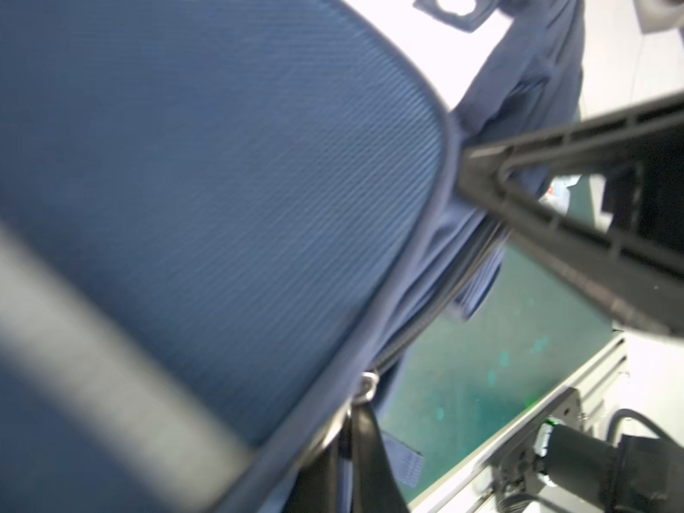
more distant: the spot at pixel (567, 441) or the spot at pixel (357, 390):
The spot at pixel (567, 441).
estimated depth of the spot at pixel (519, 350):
352 mm.
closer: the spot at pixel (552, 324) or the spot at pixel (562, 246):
The spot at pixel (562, 246).
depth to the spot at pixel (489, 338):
322 mm.
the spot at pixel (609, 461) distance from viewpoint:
312 mm.
